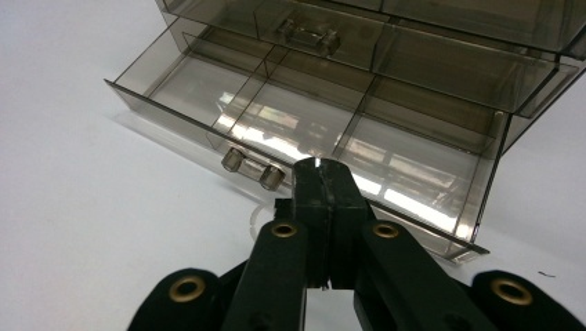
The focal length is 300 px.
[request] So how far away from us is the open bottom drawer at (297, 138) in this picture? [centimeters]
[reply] 18.9cm
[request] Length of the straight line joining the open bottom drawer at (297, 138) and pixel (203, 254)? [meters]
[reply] 0.087m
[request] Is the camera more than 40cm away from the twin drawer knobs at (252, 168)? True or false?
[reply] False
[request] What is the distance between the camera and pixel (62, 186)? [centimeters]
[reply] 18.7cm
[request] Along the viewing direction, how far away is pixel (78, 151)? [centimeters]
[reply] 20.0cm
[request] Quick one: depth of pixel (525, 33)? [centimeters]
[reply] 11.3cm
